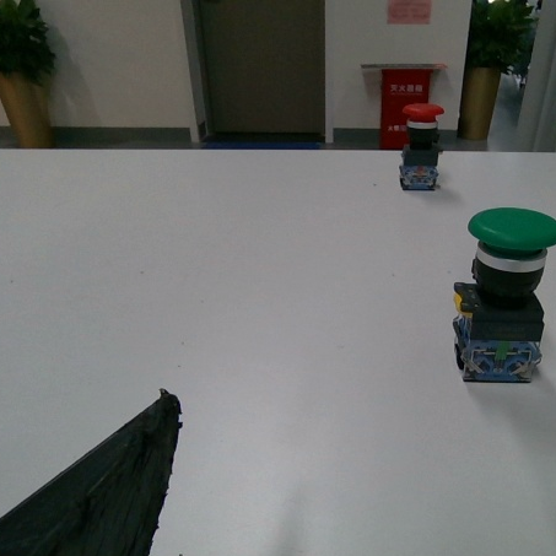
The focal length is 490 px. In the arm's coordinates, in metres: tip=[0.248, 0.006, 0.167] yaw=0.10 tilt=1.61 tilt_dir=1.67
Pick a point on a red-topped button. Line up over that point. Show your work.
Red-topped button: at (421, 111)
Spot straight below the gripper: below the image
Gap right in the image ≈ 0.073 m
Gap up in the image ≈ 0.405 m
Image right, in the arm's axes = (cos(yaw), sin(yaw)) = (cos(0.10), sin(0.10)) = (0.995, 0.100)
Image up, in the arm's axes = (-sin(yaw), cos(yaw)) = (-0.100, 0.995)
Move = gap right × image right + gap up × image up = 0.073 × (0.995, 0.100) + 0.405 × (-0.100, 0.995) = (0.032, 0.410) m
Goal = tip + move = (0.248, 0.006) + (0.032, 0.410) = (0.280, 0.416) m
Distance to move = √(0.032² + 0.410²) = 0.411 m
Lined up before moving (within 0.02 m)? 0.411 ≥ 0.02, so no
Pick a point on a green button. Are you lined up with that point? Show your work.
Green button: at (513, 232)
Spot straight below the gripper: below the image
Gap right in the image ≈ 0.065 m
Gap up in the image ≈ 0.111 m
Image right, in the arm's axes = (cos(yaw), sin(yaw)) = (cos(0.10), sin(0.10)) = (0.995, 0.100)
Image up, in the arm's axes = (-sin(yaw), cos(yaw)) = (-0.100, 0.995)
Move = gap right × image right + gap up × image up = 0.065 × (0.995, 0.100) + 0.111 × (-0.100, 0.995) = (0.054, 0.117) m
Goal = tip + move = (0.248, 0.006) + (0.054, 0.117) = (0.302, 0.123) m
Distance to move = √(0.054² + 0.117²) = 0.129 m
Lined up (within 0.02 m)? 0.129 ≥ 0.02, so no
